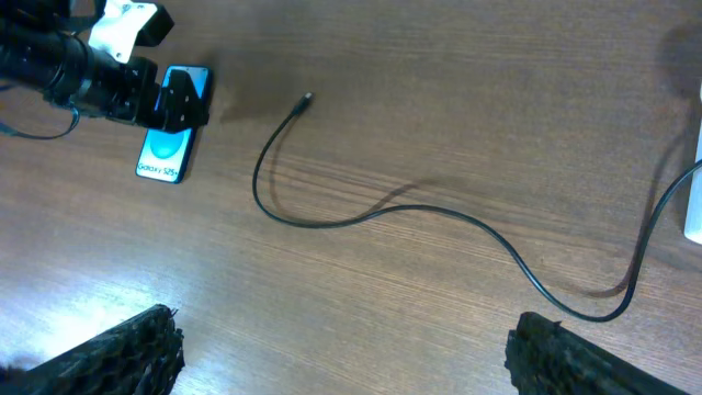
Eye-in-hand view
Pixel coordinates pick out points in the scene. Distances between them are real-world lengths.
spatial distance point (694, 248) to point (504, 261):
146 millimetres
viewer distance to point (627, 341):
289 millimetres
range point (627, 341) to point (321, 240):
283 millimetres
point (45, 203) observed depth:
514 millimetres
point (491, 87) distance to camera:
363 millimetres
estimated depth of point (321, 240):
382 millimetres
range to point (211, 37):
485 millimetres
